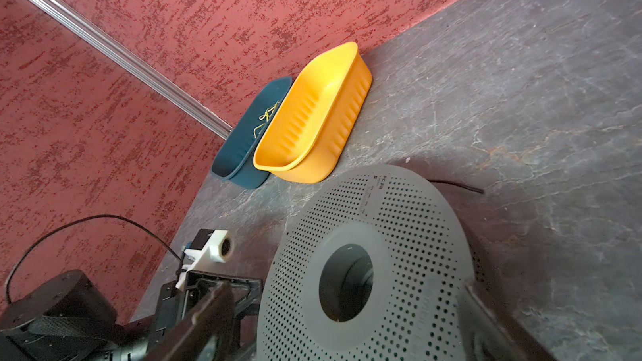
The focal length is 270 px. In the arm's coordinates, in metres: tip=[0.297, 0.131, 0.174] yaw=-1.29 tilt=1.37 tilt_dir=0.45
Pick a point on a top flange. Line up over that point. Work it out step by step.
Top flange: pixel (398, 228)
Where the gripper would land: (442, 349)
Error right in the picture ≈ -0.013 m
Error up in the picture ≈ 0.071 m
Picture right, in the arm's axes = (cos(yaw), sin(yaw)) = (cos(-1.29), sin(-1.29)) = (0.277, -0.961)
Picture up, in the arm's axes = (-sin(yaw), cos(yaw)) = (0.961, 0.277)
Move = error right × picture right + error up × picture up = -0.013 × (0.277, -0.961) + 0.071 × (0.961, 0.277) = (0.065, 0.032) m
Goal = tip + move = (0.297, 0.131) + (0.065, 0.032) = (0.362, 0.163) m
Distance to move = √(0.065² + 0.032²) = 0.072 m
Lined up before moving (within 0.02 m)? 0.072 ≥ 0.02, so no
